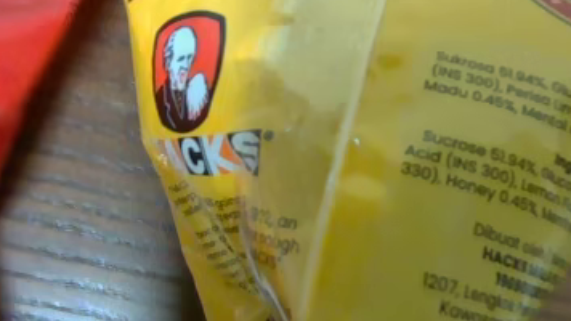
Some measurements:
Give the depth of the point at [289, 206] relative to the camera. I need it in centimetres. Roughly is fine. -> Depth: 8 cm.
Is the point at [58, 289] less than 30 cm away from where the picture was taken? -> Yes
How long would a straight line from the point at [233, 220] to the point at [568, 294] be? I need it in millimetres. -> Best guess: 94 mm.
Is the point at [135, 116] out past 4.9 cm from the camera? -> Yes
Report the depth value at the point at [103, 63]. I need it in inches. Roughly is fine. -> Approximately 5 in.
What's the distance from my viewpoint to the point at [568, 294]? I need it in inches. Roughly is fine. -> I'd estimate 5 in.
